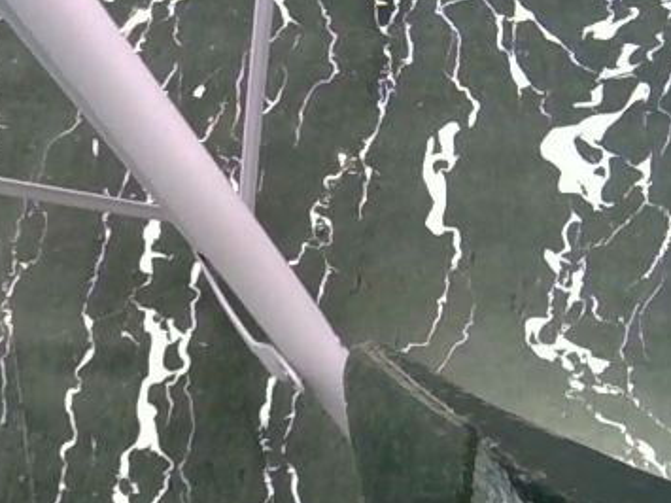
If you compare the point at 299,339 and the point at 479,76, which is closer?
the point at 299,339

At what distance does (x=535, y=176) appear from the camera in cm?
35.7

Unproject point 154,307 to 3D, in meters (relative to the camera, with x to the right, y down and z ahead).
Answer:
(-0.082, 0.025, 0.362)

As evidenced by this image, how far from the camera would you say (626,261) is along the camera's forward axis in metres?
0.338

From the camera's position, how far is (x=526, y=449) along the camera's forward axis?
98 millimetres

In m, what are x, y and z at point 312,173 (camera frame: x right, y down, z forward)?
(-0.012, -0.035, 0.375)

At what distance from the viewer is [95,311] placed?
1.203 ft

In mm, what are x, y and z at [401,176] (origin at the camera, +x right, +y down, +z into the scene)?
(26, -32, 367)

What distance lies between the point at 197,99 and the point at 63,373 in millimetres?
149

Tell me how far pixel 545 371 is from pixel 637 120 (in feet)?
0.363

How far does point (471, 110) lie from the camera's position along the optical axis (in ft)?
1.227

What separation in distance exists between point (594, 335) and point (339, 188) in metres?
0.117

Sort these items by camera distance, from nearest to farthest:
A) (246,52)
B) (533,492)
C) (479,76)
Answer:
(533,492) < (479,76) < (246,52)

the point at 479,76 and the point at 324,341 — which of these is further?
the point at 479,76

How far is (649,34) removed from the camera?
0.374 metres

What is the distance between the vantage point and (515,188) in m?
0.357

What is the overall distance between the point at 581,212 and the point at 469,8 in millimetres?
112

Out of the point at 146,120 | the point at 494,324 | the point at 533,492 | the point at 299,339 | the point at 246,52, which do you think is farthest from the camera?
the point at 246,52

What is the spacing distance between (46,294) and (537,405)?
0.219 m

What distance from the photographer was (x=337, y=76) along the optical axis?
1.289 ft

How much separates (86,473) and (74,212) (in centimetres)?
12.8

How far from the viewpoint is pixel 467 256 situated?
349 mm

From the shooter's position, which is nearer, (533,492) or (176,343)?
(533,492)
